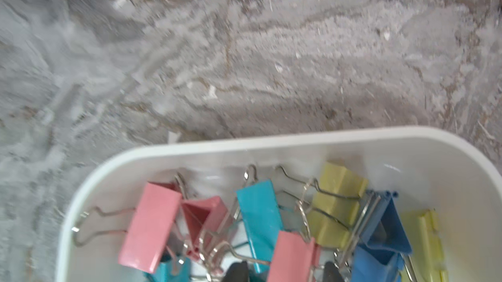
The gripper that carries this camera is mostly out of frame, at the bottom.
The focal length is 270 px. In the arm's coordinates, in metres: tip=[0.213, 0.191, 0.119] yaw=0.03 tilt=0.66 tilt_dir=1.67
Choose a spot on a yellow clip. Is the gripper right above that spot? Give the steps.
Yellow clip: at (421, 225)
Where the gripper would land: (293, 236)
Offset right in the picture ≈ 0.088 m
Offset up in the picture ≈ 0.003 m
Picture right, in the arm's axes = (cos(yaw), sin(yaw)) = (cos(0.03), sin(0.03)) = (1.000, 0.030)
Picture up, in the arm's axes = (-sin(yaw), cos(yaw)) = (-0.030, 1.000)
Move = offset right * picture right + offset up * picture up = 0.088 * (1.000, 0.030) + 0.003 * (-0.030, 1.000) = (0.088, 0.006) m
Target = tip + move = (0.213, 0.191) + (0.088, 0.006) = (0.301, 0.197) m
Distance to move = sqrt(0.088^2 + 0.006^2) = 0.088 m
Lined up (within 0.02 m)? 0.088 >= 0.02, so no
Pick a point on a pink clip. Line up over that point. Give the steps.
Pink clip: at (155, 213)
Where the gripper would land: (293, 236)
Offset right in the picture ≈ -0.091 m
Offset up in the picture ≈ 0.011 m
Picture right, in the arm's axes = (cos(yaw), sin(yaw)) = (cos(0.03), sin(0.03)) = (1.000, 0.030)
Picture up, in the arm's axes = (-sin(yaw), cos(yaw)) = (-0.030, 1.000)
Move = offset right * picture right + offset up * picture up = -0.091 * (1.000, 0.030) + 0.011 * (-0.030, 1.000) = (-0.091, 0.008) m
Target = tip + move = (0.213, 0.191) + (-0.091, 0.008) = (0.122, 0.199) m
Distance to move = sqrt((-0.091)^2 + 0.008^2) = 0.091 m
Lined up before the move (within 0.02 m)? 0.091 >= 0.02, so no
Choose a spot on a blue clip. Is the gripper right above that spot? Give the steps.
Blue clip: at (256, 197)
Where the gripper would land: (293, 236)
Offset right in the picture ≈ -0.024 m
Offset up in the picture ≈ 0.021 m
Picture right, in the arm's axes = (cos(yaw), sin(yaw)) = (cos(0.03), sin(0.03)) = (1.000, 0.030)
Picture up, in the arm's axes = (-sin(yaw), cos(yaw)) = (-0.030, 1.000)
Move = offset right * picture right + offset up * picture up = -0.024 * (1.000, 0.030) + 0.021 * (-0.030, 1.000) = (-0.025, 0.020) m
Target = tip + move = (0.213, 0.191) + (-0.025, 0.020) = (0.188, 0.211) m
Distance to move = sqrt((-0.025)^2 + 0.020^2) = 0.032 m
Lined up (within 0.02 m)? 0.032 >= 0.02, so no
